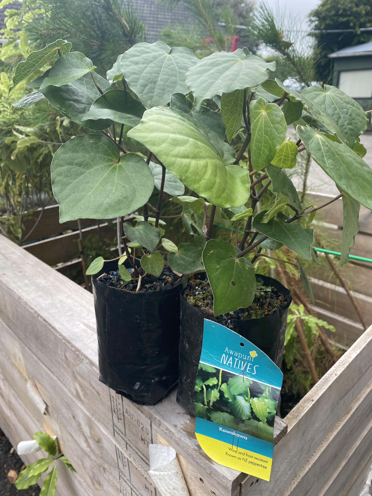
Q1. camera distance: the black plastic plant bag near <246, 328> less than pixel <162, 368>? Yes or no?
A1. Yes.

Q2. Compute the depth of the plant label tag in camera coordinates. [cm]
A2. 34.4

Q3. Not the pixel distance, the real one: how far is the plant label tag near <236, 402> from the black plastic plant bag near <246, 328>, in cm?
A3. 5.8

Q4. the depth at pixel <111, 163>, in cm?
A4. 32.2

